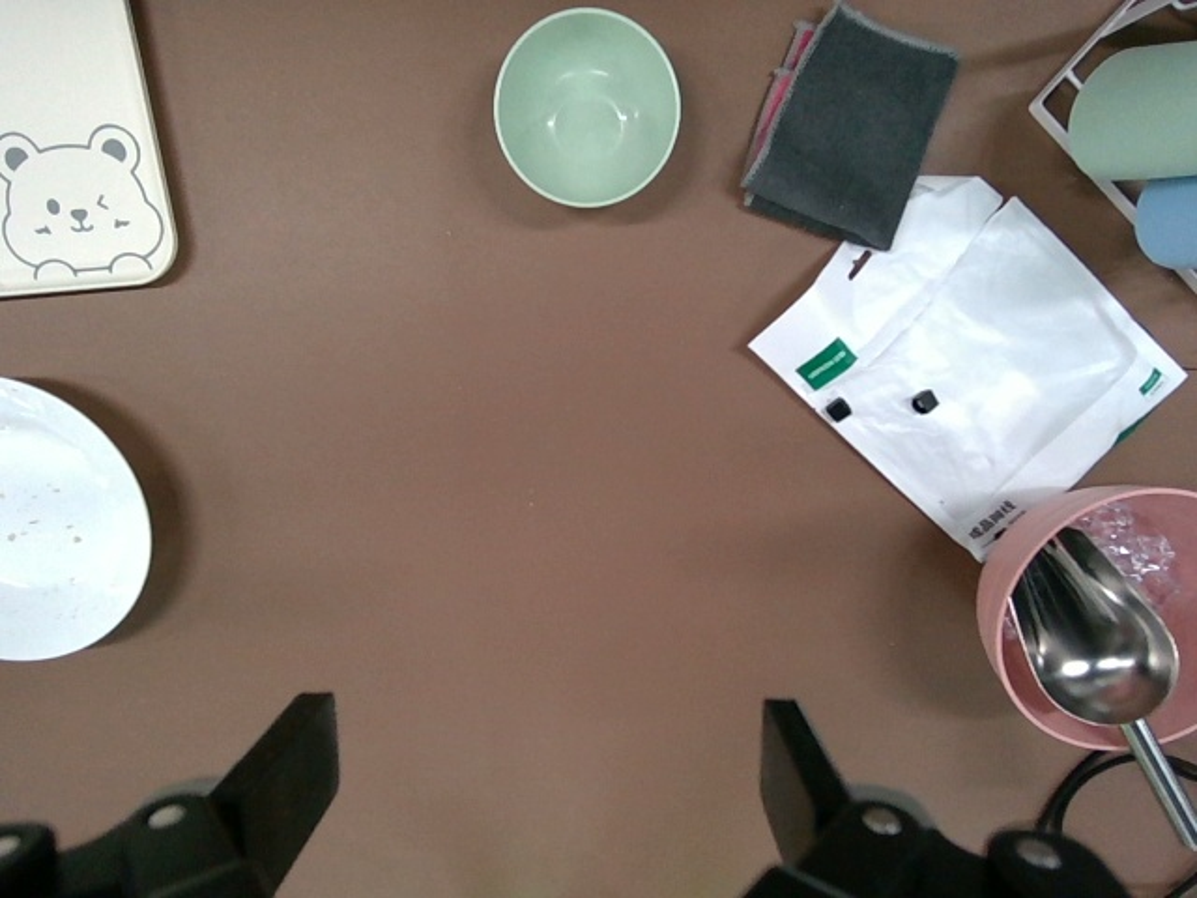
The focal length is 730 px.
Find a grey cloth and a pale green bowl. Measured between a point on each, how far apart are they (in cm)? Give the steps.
Grey cloth: pixel (833, 173), depth ≈ 50.8 cm
Pale green bowl: pixel (588, 98), depth ≈ 50.3 cm
Gap in the image plane ≈ 18.0 cm
Depth gap = 50.8 - 50.3 = 0.5 cm
Straight-line distance = sqrt(gap in the image plane^2 + depth gap^2) = sqrt(18.0^2 + 0.5^2) = 18.0 cm
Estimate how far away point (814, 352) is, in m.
0.539
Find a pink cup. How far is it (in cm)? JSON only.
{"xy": [1169, 509], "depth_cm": 52.9}
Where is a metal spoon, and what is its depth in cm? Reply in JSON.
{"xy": [1098, 646], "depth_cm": 53.3}
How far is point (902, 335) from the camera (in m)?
0.545
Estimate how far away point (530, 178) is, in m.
0.487
